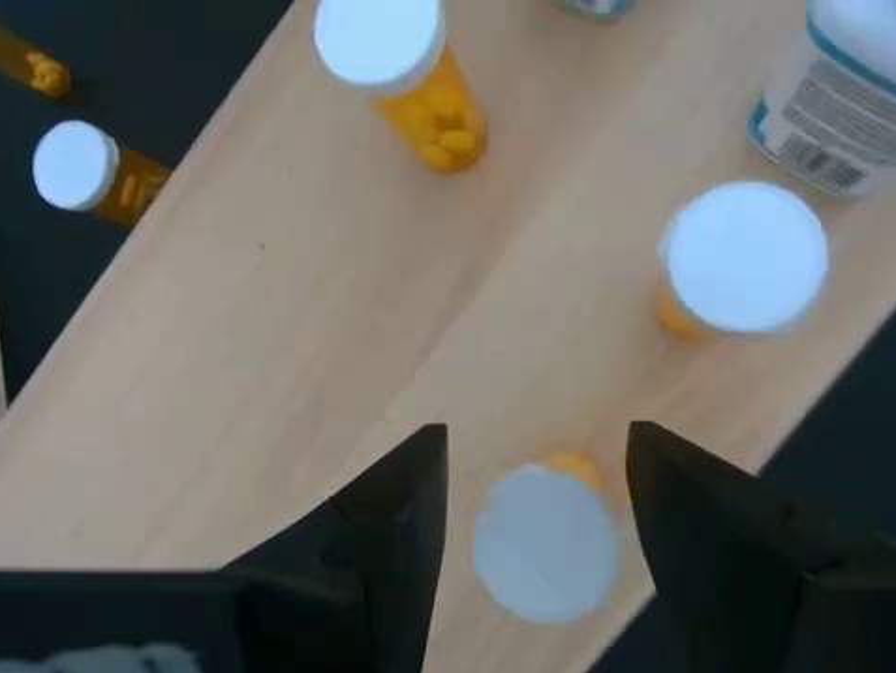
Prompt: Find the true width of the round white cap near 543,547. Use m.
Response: Close to 0.026 m.

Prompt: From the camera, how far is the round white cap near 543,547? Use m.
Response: I'd say 0.107 m.

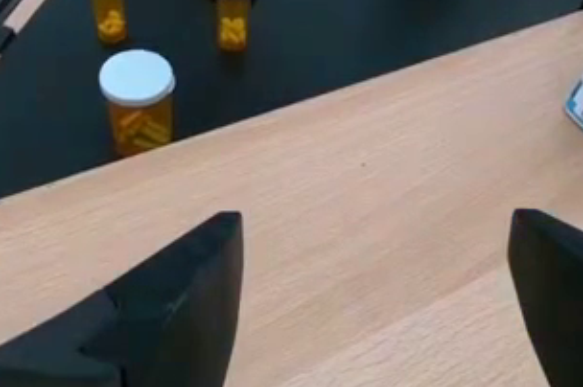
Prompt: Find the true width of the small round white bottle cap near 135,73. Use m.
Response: Close to 0.046 m.

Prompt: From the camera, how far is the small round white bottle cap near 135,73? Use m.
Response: I'd say 0.392 m.

